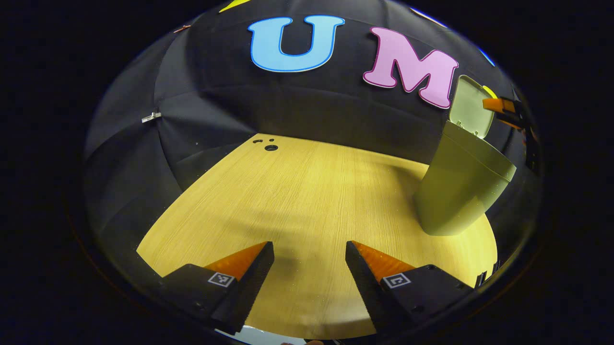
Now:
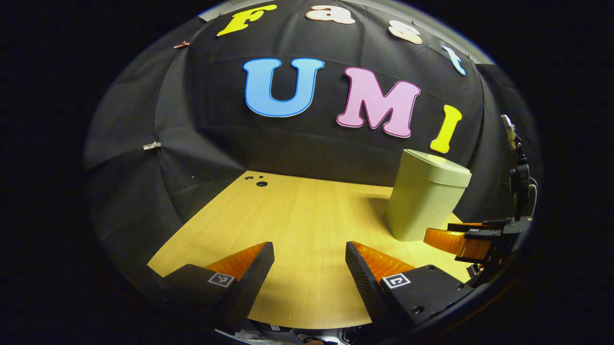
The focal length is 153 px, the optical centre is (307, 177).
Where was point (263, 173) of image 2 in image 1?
[274, 136]
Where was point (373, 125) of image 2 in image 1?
[408, 88]
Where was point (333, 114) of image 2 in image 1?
[359, 71]
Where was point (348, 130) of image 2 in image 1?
[378, 90]
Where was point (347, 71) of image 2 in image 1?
[373, 29]
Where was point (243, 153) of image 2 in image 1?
[252, 114]
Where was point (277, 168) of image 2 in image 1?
[291, 131]
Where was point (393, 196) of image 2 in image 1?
[427, 177]
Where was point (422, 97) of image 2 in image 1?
[460, 71]
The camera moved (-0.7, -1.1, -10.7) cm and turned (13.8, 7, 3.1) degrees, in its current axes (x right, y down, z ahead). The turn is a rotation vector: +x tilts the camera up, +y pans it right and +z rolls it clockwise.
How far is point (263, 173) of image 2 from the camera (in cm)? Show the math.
Match in image 1: (274, 136)
Lens distortion: too large to triangulate
Depth ≈ 82.0 cm
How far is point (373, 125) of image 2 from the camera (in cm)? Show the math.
Match in image 1: (408, 88)
Lens distortion: too large to triangulate
Depth ≈ 57.5 cm
